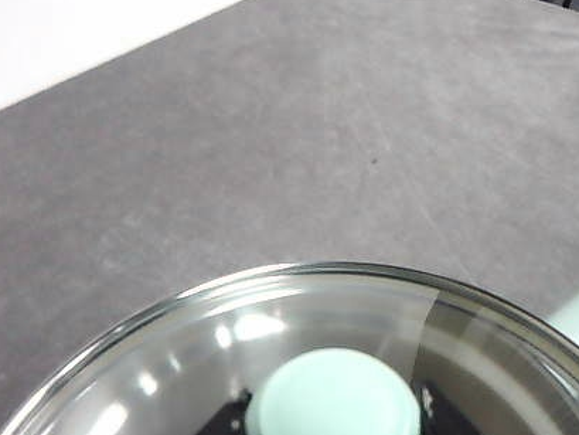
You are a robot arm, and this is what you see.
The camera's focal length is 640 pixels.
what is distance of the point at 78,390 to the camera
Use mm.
Maybe 163 millimeters.
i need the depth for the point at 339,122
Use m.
Roughly 0.562 meters.
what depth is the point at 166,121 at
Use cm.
Looks like 56.5 centimeters.
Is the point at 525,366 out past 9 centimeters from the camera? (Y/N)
Y
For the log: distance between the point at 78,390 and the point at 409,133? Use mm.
It's about 430 millimeters.
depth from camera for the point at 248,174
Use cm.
It's 50.6 centimeters away.
